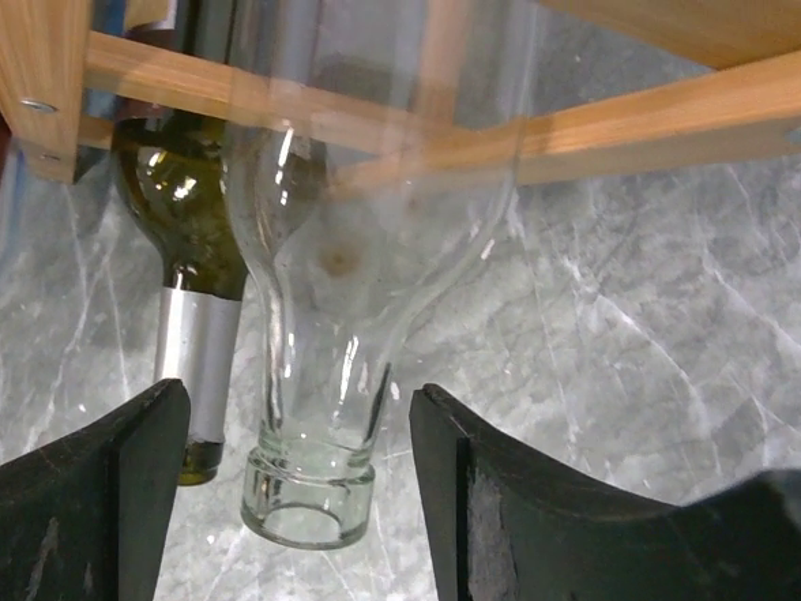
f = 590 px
Suppose the lens faces south horizontally: is the rack located at (789, 98) more to the east or west of the image centre? west
If the camera panned right, would the rack located at (789, 98)'s distance from the centre of the view grow? no
Suppose the bottle located at (168, 139) was the goal and the gripper had been traveling to the left as the camera sees it. Has it stopped short or overshot? stopped short
